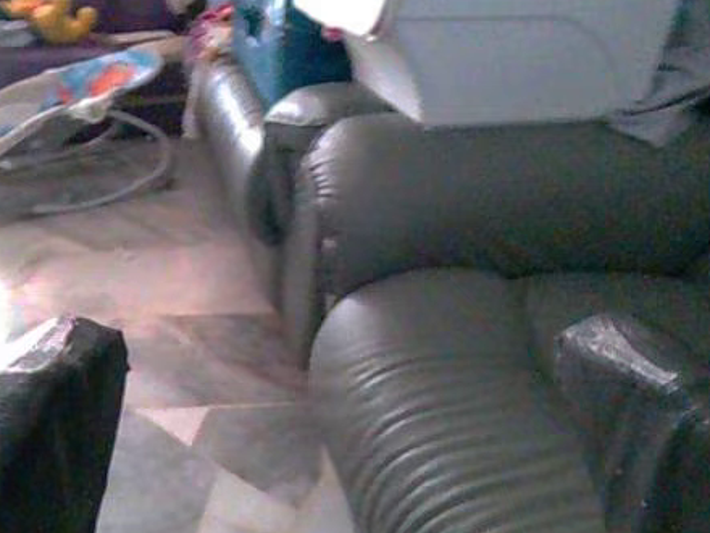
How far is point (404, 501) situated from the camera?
54.7 cm

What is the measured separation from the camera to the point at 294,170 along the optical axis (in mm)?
1060

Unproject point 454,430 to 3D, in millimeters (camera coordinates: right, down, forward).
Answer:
(86, 143, 577)

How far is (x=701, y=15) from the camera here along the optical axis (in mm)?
883

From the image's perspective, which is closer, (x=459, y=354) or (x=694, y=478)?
(x=694, y=478)

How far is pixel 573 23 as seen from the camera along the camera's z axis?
2.637 ft

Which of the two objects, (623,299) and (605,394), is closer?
(605,394)

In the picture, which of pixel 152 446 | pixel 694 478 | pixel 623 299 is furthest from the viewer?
pixel 152 446

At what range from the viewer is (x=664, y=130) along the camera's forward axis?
0.87 m

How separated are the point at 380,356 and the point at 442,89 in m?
0.34

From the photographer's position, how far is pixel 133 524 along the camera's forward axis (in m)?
0.99

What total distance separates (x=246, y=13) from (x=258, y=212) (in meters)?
0.49

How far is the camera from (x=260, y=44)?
128.8 centimetres

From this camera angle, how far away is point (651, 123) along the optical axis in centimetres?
87.5

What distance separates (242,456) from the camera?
3.701 ft

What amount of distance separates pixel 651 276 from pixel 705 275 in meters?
0.07

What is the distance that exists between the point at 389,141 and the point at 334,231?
5.29 inches

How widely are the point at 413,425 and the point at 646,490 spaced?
521 mm

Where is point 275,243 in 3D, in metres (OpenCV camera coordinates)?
(-0.153, -0.044, 1.241)

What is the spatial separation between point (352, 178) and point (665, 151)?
1.324 feet

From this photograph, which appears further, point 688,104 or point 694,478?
point 688,104

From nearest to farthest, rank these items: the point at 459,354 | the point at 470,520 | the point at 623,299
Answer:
1. the point at 470,520
2. the point at 459,354
3. the point at 623,299

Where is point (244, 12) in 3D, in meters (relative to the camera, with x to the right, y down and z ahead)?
(-0.241, -0.548, 1.428)
